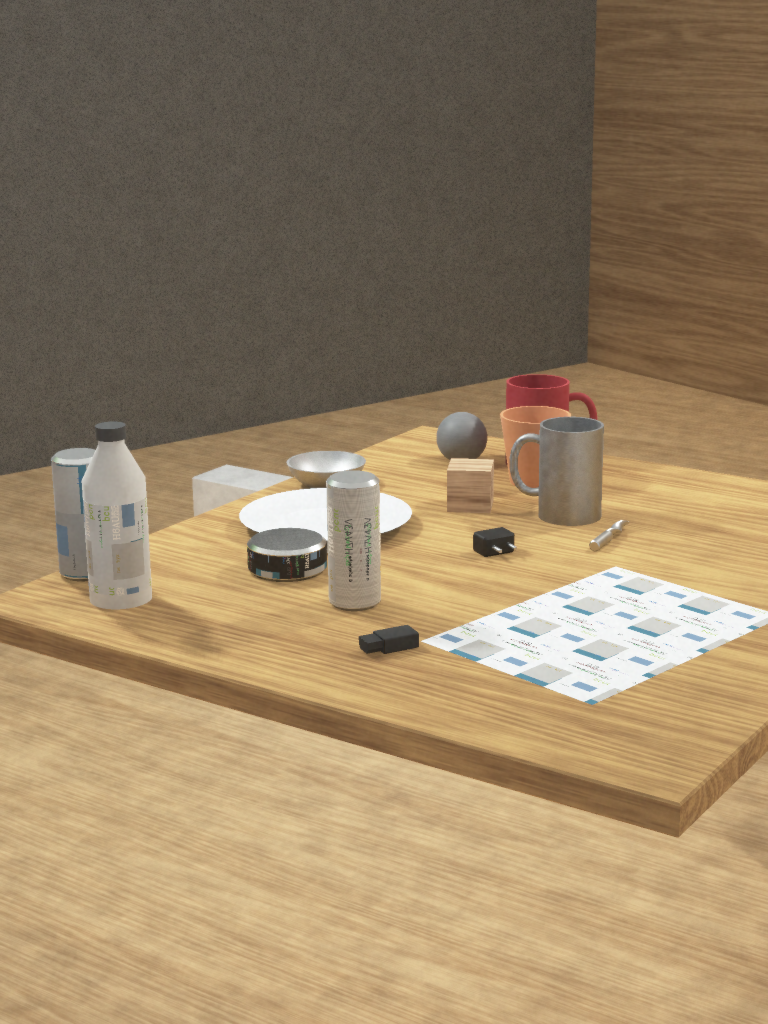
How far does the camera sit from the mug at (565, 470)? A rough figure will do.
1.9m
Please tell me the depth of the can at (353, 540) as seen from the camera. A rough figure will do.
1.7m
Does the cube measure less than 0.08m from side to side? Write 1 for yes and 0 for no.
1
